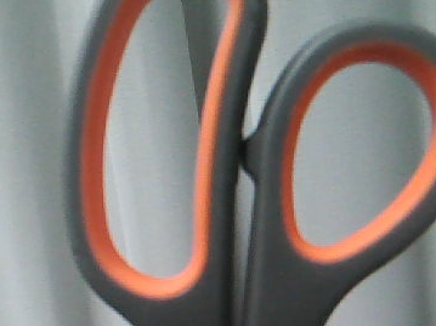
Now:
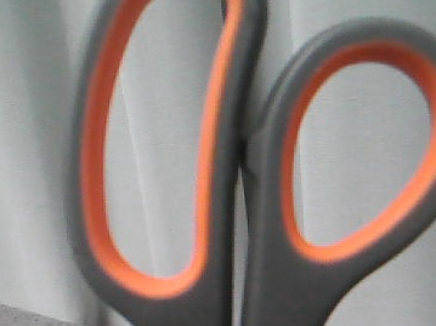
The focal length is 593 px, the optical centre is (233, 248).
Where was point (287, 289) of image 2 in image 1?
moved
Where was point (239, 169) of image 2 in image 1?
moved
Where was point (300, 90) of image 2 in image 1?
moved
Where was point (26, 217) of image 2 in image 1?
out of view
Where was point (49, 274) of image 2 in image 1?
out of view
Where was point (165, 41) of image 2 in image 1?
[160, 199]
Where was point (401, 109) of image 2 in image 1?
hidden
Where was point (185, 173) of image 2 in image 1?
hidden
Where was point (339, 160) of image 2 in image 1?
hidden
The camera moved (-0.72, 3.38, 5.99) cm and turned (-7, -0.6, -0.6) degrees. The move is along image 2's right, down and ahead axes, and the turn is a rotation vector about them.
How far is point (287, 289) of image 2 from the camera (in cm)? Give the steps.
Same point in image 1: it moved, so can't triangulate
Depth ~ 11.5 cm
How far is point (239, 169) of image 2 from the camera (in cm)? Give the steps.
Same point in image 1: it moved, so can't triangulate
Depth ~ 11.3 cm
